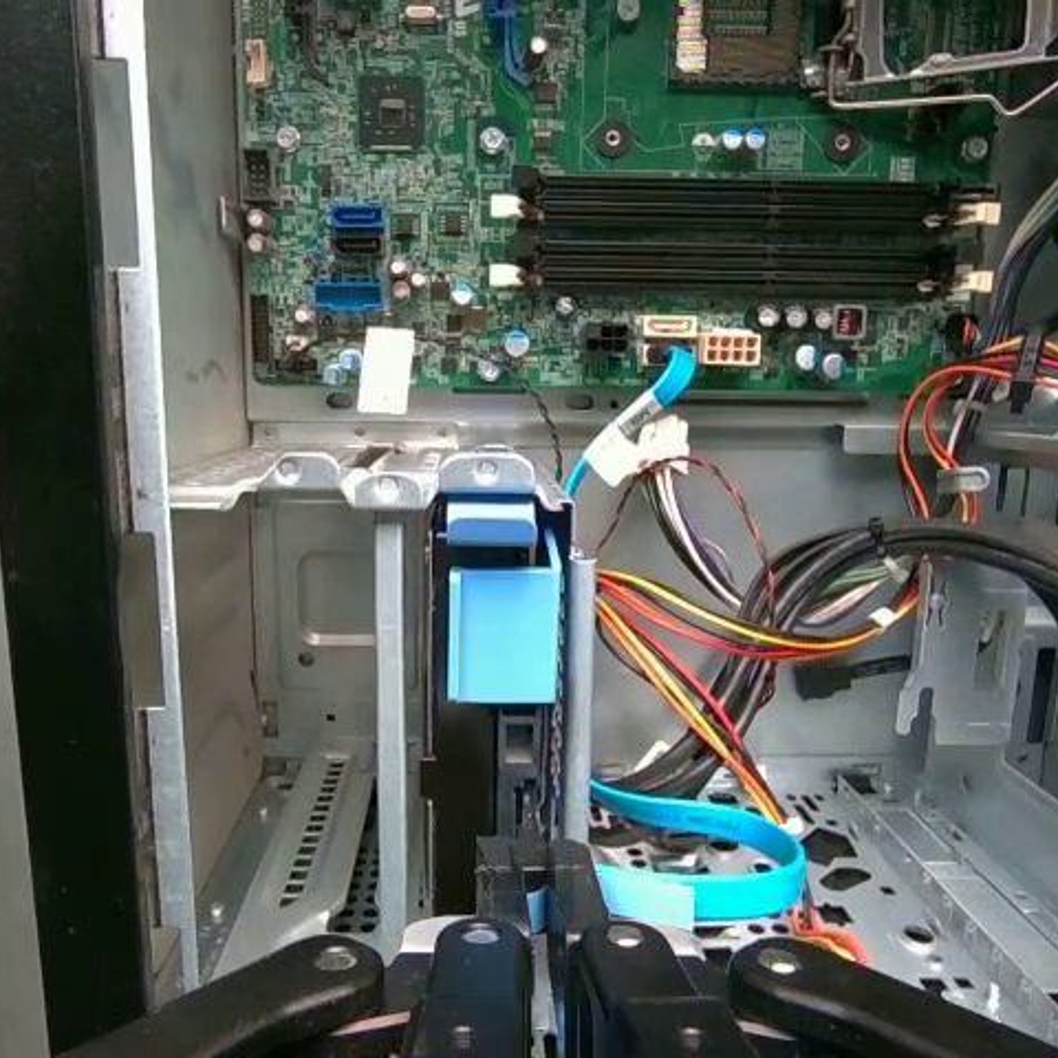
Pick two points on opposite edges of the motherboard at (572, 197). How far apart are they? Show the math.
Actual span: about 23.6 cm
Opposite edges: (241, 197), (990, 197)
Span in the image = 990 - 241 = 749 px
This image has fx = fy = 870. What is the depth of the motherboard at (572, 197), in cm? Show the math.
Distance from the camera = focal length * actual span / span in the image = 870 * 23.6 / 749 = 27.4 cm
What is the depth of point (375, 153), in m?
0.281
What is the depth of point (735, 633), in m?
0.249
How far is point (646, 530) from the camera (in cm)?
31.6
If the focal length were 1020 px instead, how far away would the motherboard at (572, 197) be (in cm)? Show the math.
Distance from the camera = focal length * actual span / span in the image = 1020 * 23.6 / 749 = 32.1 cm
